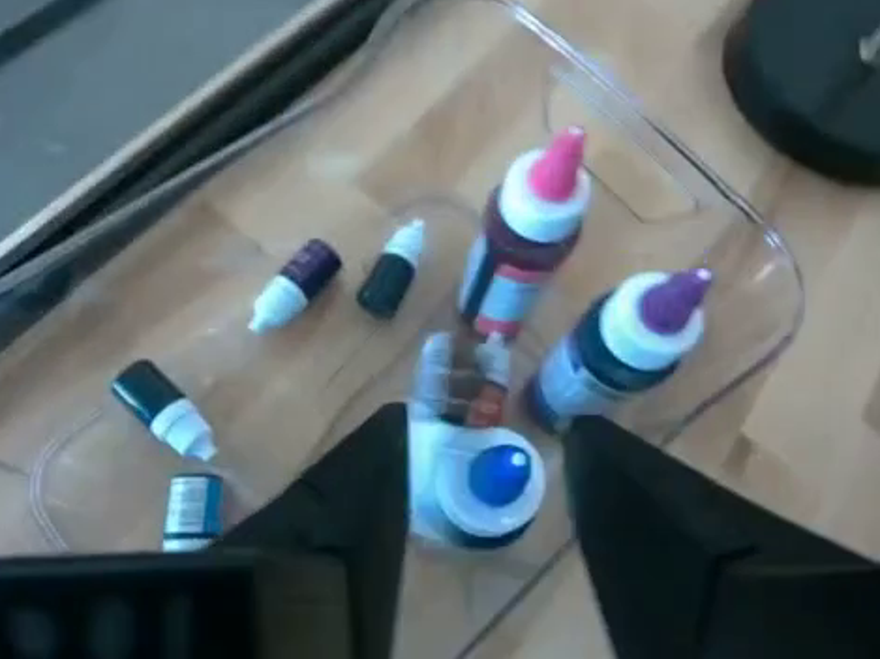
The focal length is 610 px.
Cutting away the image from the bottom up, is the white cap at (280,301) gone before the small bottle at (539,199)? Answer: yes
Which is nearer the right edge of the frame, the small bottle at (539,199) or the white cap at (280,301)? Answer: the small bottle
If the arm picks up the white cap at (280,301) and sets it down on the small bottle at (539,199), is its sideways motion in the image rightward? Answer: yes
